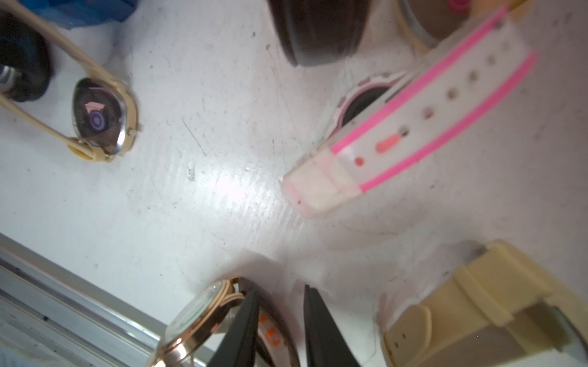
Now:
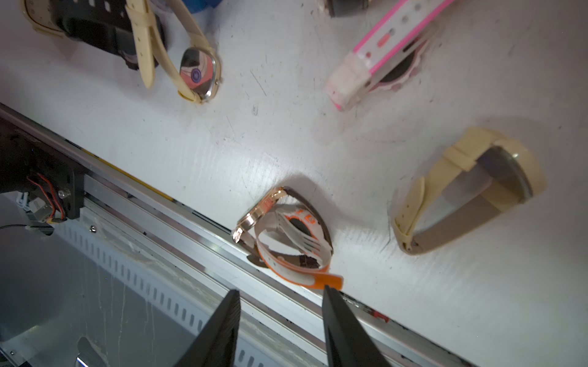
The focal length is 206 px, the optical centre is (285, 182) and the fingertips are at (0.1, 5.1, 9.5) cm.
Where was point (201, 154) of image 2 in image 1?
[117, 224]
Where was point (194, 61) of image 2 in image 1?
[94, 98]
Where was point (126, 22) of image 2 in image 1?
out of view
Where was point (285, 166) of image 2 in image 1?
[236, 250]
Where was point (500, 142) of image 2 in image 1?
[555, 300]
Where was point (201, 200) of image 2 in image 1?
[121, 283]
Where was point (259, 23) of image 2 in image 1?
[191, 52]
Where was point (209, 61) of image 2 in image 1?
[115, 102]
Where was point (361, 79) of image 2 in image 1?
[345, 196]
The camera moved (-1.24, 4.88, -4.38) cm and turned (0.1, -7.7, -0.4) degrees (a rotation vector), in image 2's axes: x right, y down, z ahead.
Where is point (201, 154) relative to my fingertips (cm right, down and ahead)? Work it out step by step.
Same point in image 1: (117, 224)
Lens distortion: small
Without the rotation = (117, 224) rotated by (-0.1, 7.7, 0.4) degrees = (158, 220)
Parallax in y = 220 - 154 = 66 px
Pixels from centre = 220 - 182 = 38 px
Depth = (focal length × move down - pixels from centre × move ahead) / parallax = (206 × 4.88 - 38 × (-4.38)) / 66 = (1005.28 - (-166.44)) / 66 = 1171.72 / 66 = 17.8 cm
Right of the camera = (x - centre x) × depth / focal length = (201 - 285) × 17.8 / 206 = -7.3 cm
Down from the camera = (y - centre y) × depth / focal length = (154 - 182) × 17.8 / 206 = -2.4 cm
Offset = (right, down, depth) - fingertips = (-7.3, -2.4, 17.8) - (0.1, 5.1, 9.5) = (-7.4, -7.5, 8.3) cm
Would the fingertips close on that exact spot? no
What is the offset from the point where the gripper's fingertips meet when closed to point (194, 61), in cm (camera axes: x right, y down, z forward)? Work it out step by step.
Same point in image 1: (94, 98)
Lens distortion: small
Without the rotation = (94, 98) rotated by (-0.1, 7.7, 0.4) degrees = (141, 106)
Parallax in x = 141 - 194 = -53 px
Pixels from centre = 141 - 285 = -144 px
Depth = (focal length × move right - pixels from centre × move ahead) / parallax = (206 × (-1.24) - (-144) × (-4.38)) / (-53) = (-255.44 - 630.72) / (-53) = -886.16 / (-53) = 16.7 cm
Right of the camera ≈ -7.3 cm
Down from the camera ≈ -9.2 cm
Offset = (right, down, depth) - fingertips = (-7.3, -9.2, 16.7) - (0.1, 5.1, 9.5) = (-7.4, -14.3, 7.2) cm
Would the fingertips close on that exact spot? no
